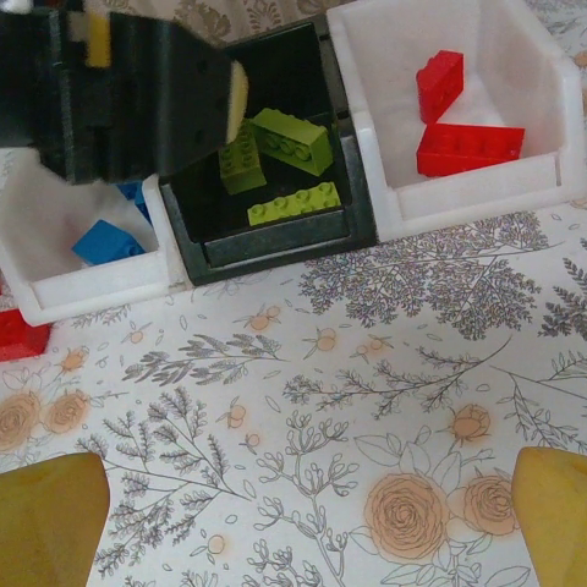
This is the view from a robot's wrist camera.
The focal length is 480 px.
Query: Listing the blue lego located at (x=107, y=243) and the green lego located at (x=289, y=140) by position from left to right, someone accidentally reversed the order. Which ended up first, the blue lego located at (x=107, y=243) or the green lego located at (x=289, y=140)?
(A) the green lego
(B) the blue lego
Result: (A) the green lego
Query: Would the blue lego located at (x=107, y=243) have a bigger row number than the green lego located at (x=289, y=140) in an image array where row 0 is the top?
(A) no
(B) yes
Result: (B) yes
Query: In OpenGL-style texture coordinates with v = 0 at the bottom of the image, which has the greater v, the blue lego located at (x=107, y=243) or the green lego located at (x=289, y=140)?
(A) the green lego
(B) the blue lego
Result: (A) the green lego
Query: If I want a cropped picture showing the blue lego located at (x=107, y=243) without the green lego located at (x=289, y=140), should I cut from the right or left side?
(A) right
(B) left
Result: (A) right
